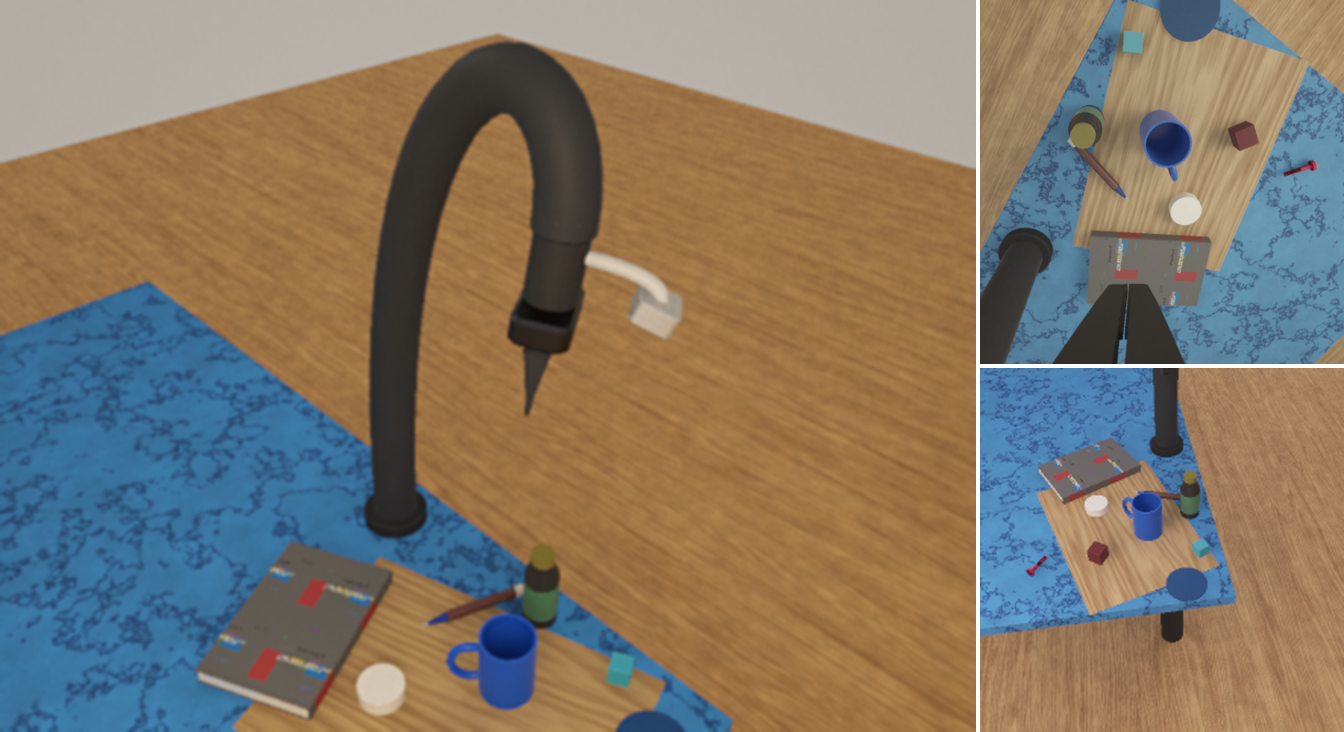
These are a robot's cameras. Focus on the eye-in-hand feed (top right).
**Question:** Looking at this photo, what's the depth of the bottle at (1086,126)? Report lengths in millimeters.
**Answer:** 362 millimeters

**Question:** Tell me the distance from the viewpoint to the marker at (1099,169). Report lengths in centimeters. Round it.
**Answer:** 49 centimeters

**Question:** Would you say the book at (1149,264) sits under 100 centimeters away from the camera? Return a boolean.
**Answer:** True

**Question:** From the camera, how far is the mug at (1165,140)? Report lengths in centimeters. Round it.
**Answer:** 50 centimeters

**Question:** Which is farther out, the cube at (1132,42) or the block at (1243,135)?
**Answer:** The block

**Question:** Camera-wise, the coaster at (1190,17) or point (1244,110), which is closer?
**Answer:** The coaster at (1190,17)

